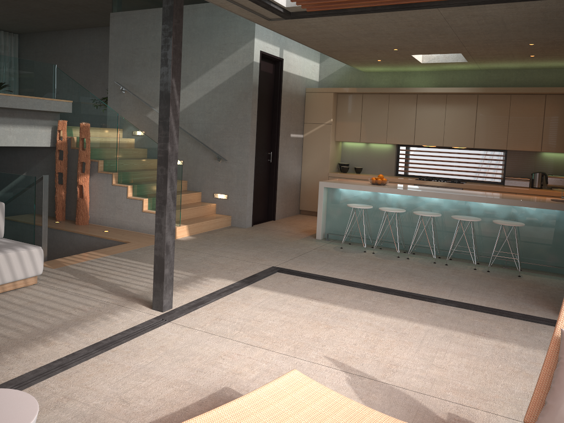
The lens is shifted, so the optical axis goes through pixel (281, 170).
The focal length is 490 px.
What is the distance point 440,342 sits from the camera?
12.7 ft

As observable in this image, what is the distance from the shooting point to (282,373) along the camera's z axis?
324 cm

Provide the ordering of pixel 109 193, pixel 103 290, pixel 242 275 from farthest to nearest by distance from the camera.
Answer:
pixel 109 193, pixel 242 275, pixel 103 290

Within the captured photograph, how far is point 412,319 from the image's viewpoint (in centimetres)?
436

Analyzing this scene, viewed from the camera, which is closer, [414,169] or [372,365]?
[372,365]

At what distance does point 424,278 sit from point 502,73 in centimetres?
484

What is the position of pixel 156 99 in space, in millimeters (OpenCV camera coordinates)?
(-2311, -1303, 8975)

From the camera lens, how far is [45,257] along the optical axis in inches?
223

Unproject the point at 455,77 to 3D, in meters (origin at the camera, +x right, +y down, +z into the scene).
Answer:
(3.22, -1.72, 9.05)

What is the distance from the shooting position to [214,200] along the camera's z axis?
27.7ft

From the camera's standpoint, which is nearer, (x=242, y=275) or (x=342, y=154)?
(x=242, y=275)

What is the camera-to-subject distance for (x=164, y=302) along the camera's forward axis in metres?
4.16

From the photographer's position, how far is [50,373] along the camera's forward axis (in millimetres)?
3060

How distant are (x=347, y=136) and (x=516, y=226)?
3.98 metres

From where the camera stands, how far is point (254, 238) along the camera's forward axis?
739 cm

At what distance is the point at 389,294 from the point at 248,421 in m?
3.12

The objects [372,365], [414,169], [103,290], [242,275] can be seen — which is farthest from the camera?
[414,169]

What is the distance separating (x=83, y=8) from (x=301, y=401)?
11204 mm

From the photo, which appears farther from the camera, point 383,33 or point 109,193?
point 109,193

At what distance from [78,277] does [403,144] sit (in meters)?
6.25

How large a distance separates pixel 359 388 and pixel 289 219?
6.21m

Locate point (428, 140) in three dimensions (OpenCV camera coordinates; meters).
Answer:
(2.69, -0.55, 8.93)

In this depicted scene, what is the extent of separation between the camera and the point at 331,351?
11.8 ft
